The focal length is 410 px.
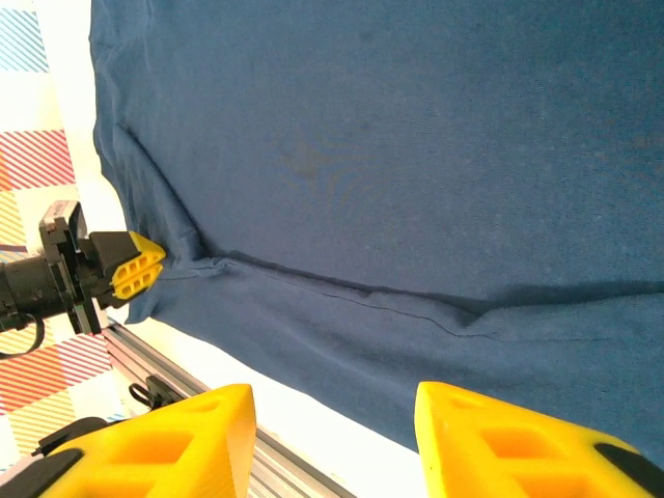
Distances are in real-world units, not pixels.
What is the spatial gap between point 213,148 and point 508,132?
234 millimetres

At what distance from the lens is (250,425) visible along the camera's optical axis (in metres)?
0.090

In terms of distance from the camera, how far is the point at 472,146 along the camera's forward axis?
17.8 cm

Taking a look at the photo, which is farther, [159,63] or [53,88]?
[53,88]

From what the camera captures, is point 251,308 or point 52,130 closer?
point 251,308

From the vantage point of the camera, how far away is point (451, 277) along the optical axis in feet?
0.659

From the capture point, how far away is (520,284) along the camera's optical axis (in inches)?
6.98

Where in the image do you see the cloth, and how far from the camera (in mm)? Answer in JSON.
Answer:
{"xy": [415, 156], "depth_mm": 199}

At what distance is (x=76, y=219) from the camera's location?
430mm

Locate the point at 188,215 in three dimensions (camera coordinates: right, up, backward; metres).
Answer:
(-0.131, 0.033, -0.385)

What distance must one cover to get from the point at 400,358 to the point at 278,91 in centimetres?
18.0

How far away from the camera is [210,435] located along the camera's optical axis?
0.068 meters

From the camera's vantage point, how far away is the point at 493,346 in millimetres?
193

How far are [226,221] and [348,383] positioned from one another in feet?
0.532

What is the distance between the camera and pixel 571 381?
0.170 meters

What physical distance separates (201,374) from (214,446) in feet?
1.380

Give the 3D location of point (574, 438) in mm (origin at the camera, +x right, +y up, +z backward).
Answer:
(39, -30, -64)

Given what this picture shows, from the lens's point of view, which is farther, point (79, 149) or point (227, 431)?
point (79, 149)
